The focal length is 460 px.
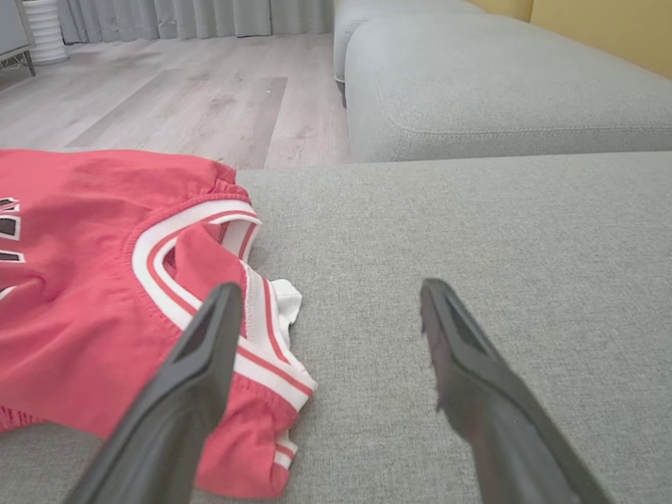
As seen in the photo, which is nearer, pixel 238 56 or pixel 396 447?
pixel 396 447

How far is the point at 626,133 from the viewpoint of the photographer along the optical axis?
0.67 meters

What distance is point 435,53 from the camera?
3.139 feet

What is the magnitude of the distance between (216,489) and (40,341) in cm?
9.3

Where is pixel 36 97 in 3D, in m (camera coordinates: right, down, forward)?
(-1.481, -0.766, 2.227)

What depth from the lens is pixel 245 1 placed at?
3.44 metres

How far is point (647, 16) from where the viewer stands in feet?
3.15

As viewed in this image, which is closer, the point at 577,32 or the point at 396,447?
the point at 396,447

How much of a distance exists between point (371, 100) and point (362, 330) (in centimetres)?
70.6

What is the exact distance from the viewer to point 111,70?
266.9 centimetres

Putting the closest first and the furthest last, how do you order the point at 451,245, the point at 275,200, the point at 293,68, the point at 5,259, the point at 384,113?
the point at 5,259 < the point at 451,245 < the point at 275,200 < the point at 384,113 < the point at 293,68

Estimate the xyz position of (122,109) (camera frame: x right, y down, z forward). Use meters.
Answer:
(-0.921, -0.614, 1.964)

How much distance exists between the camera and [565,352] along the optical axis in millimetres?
237

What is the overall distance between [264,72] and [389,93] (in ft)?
6.14

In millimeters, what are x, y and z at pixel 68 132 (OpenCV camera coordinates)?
(-1030, -462, 1746)

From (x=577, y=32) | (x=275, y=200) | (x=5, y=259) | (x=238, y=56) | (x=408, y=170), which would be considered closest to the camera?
(x=5, y=259)

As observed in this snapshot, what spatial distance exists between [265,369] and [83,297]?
0.09m

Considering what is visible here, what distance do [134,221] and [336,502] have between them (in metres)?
0.18

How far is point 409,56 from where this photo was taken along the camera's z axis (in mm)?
950

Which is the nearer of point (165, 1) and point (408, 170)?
point (408, 170)

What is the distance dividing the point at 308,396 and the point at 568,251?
8.05 inches

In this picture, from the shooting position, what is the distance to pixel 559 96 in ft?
2.33

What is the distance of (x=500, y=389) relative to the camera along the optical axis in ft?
0.24
